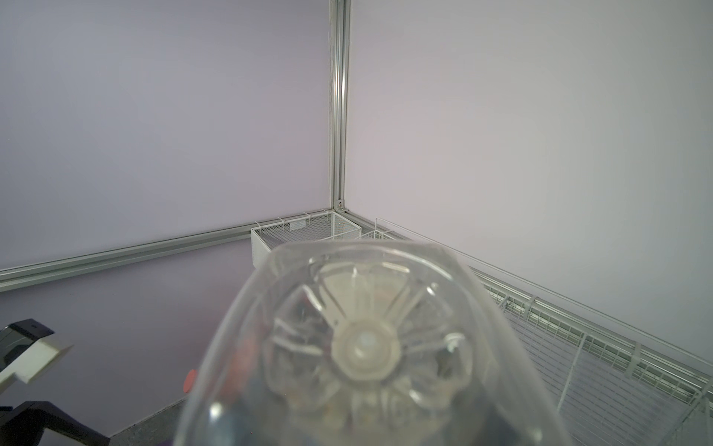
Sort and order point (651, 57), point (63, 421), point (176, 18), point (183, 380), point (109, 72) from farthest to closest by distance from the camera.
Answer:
1. point (183, 380)
2. point (176, 18)
3. point (109, 72)
4. point (651, 57)
5. point (63, 421)

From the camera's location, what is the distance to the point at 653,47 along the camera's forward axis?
11.35 inches

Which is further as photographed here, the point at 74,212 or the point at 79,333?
the point at 79,333

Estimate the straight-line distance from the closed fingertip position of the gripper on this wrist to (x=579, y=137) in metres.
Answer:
0.428

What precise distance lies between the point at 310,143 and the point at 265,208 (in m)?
0.218

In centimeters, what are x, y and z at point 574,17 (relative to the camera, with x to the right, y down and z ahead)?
(28.7, -24.8, 33.5)

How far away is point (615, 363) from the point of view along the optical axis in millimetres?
352

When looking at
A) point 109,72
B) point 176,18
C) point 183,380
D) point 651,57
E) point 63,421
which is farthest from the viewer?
point 183,380

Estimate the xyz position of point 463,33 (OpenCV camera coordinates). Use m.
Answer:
(0.185, -0.306, 0.452)

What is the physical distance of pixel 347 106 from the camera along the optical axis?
74.0 centimetres

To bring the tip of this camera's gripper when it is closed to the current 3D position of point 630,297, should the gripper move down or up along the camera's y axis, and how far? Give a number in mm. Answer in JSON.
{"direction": "down", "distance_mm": 55}

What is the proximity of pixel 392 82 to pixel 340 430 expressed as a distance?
0.621 meters

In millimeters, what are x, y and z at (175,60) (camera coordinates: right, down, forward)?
(-367, -285, 495)

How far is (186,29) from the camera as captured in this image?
0.496 meters

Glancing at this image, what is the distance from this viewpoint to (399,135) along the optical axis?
604mm

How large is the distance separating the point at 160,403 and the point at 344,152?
0.780 m

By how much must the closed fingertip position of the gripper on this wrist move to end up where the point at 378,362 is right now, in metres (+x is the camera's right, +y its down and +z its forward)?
(0.012, 0.030, 0.051)

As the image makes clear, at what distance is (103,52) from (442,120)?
62.2cm

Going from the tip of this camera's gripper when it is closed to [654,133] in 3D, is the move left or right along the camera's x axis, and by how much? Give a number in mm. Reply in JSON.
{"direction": "right", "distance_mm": 351}

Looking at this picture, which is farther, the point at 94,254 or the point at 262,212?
the point at 262,212

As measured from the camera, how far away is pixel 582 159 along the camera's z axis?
13.84 inches

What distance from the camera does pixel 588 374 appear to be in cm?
38.7

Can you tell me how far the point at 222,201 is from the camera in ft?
2.035

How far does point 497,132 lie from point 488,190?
9.5 cm

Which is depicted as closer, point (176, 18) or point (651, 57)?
point (651, 57)

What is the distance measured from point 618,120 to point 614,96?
29 millimetres

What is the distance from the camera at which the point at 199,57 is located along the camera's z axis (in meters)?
0.519
